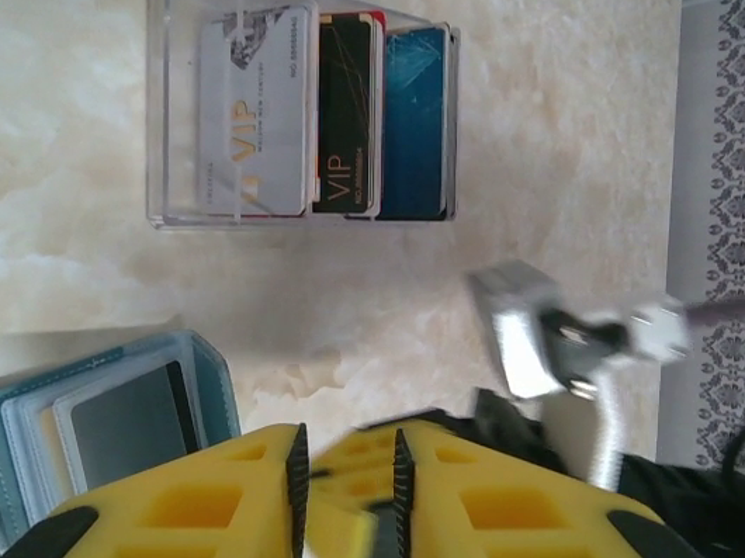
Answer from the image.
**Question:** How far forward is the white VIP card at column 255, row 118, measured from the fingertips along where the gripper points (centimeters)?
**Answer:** 17.1 cm along the approach axis.

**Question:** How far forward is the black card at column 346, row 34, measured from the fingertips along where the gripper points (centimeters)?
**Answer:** 18.9 cm along the approach axis.

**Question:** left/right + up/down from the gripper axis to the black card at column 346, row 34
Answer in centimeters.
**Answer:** Move the gripper 0.3 cm to the left and 5.1 cm up.

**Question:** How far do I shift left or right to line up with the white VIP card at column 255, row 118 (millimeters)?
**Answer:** About 42 mm to the left, I think.

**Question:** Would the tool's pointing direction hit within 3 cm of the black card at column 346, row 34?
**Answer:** nope

